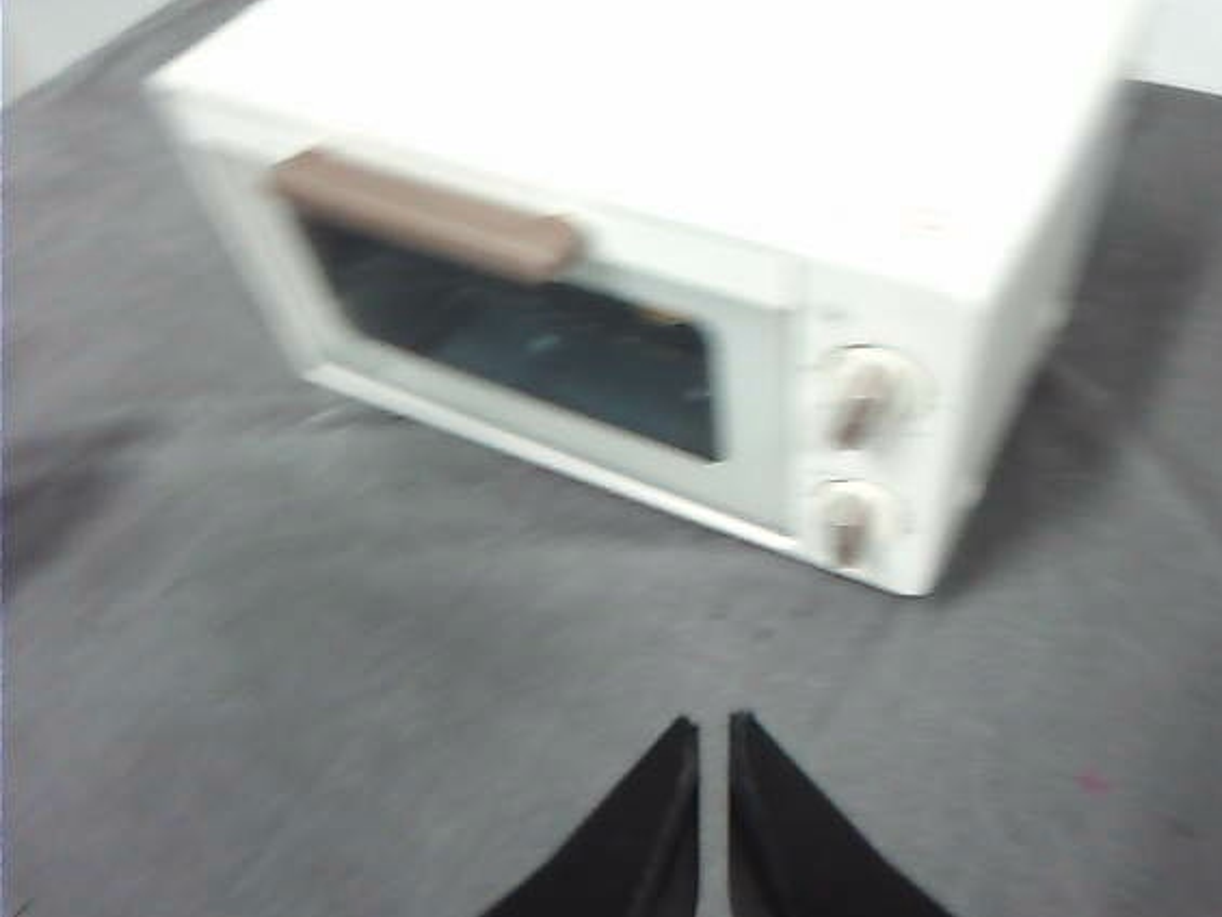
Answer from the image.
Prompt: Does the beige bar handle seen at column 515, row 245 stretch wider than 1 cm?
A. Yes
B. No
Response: A.

